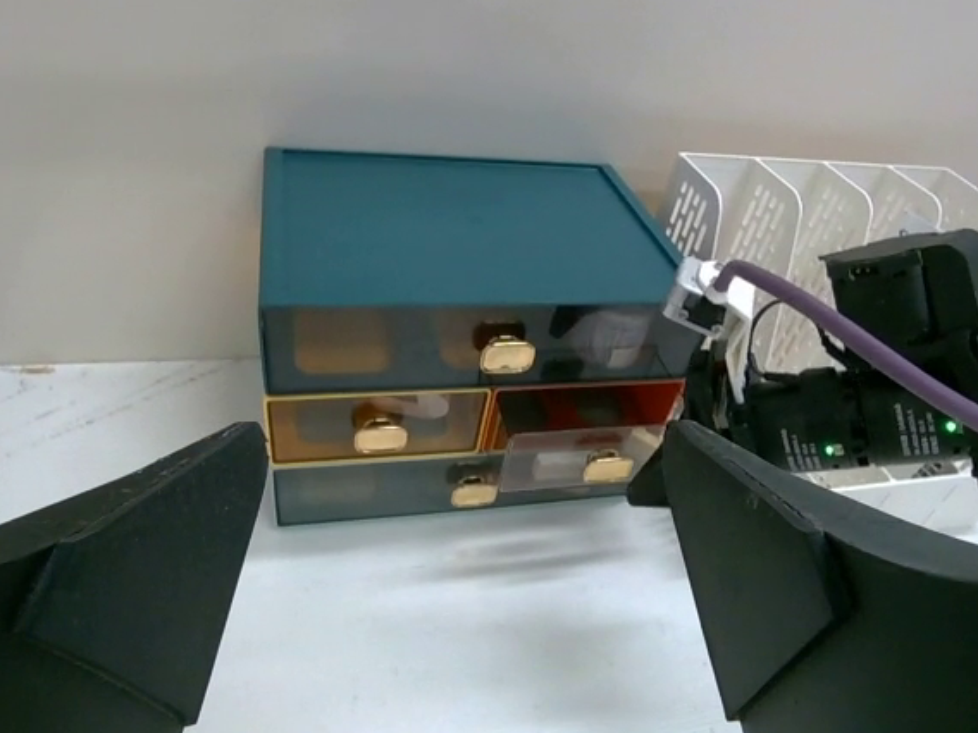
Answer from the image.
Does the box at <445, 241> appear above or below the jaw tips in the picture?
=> above
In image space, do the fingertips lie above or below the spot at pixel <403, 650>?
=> above
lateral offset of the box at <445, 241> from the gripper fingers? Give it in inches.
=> left by 1 in
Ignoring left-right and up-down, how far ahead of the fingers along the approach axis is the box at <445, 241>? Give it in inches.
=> 12 in
